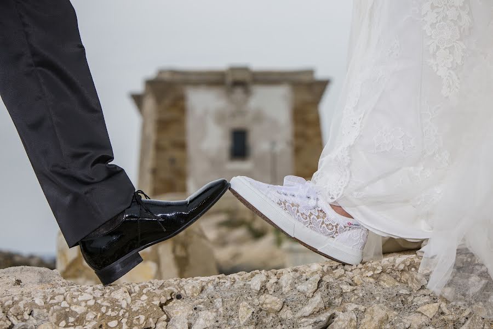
1. How far does the camera sit from the sneaker rubber sole located at (x=292, y=225)?
[a] 4.3 ft
[b] 8.8 ft
a
2. How far back from the lens is the surface at (x=443, y=236)?
[a] 1.2 ft
[b] 2.2 ft
[c] 4.1 ft
[d] 7.6 ft
c
3. Camera-to-white lace sneaker located at (x=303, y=216) range?
[a] 4.3 ft
[b] 1.5 ft
[c] 0.9 ft
[d] 2.5 ft
a
4. I want to know how far the black leather dress shoe located at (x=145, y=230) is from the camera.
[a] 2.0 ft
[b] 4.2 ft
b
